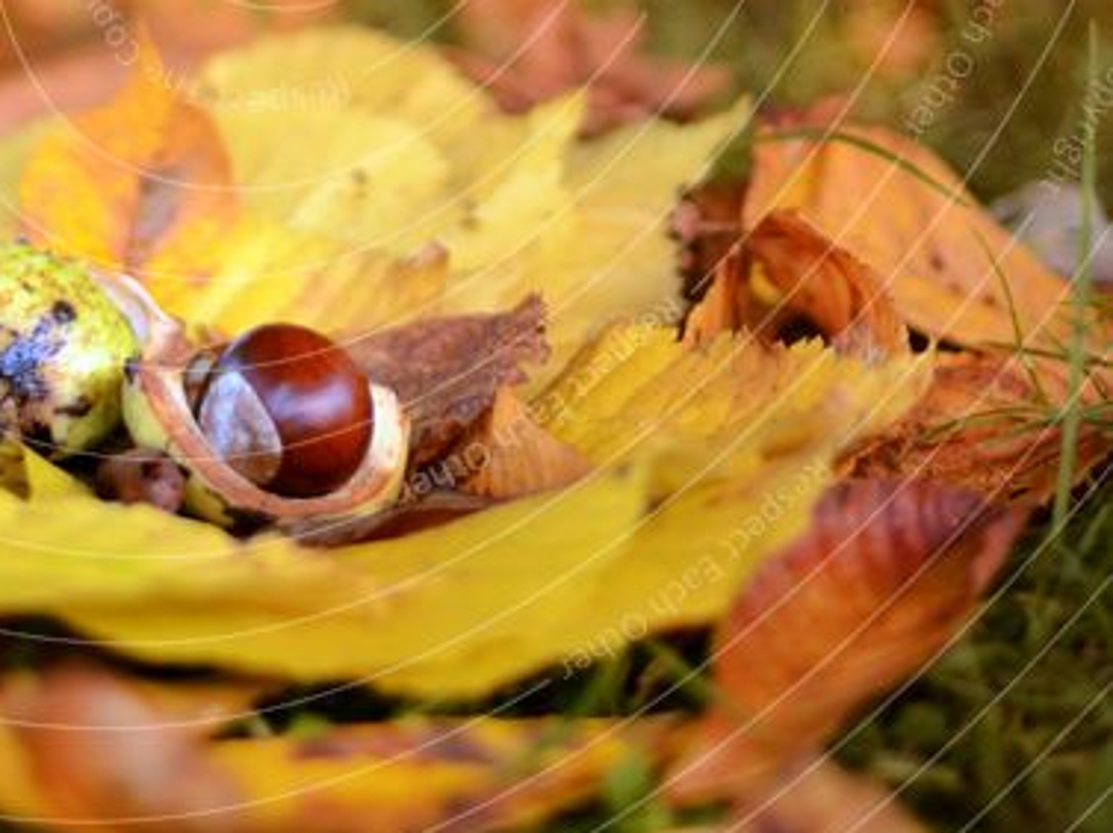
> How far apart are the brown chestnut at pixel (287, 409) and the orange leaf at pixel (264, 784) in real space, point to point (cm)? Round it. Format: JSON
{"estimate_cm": 6}
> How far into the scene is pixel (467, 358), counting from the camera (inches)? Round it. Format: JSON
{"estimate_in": 28}
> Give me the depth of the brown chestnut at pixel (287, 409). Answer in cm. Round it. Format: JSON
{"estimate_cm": 66}
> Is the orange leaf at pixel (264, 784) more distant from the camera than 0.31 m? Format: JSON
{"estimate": true}
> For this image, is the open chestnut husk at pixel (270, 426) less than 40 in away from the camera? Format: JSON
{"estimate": true}
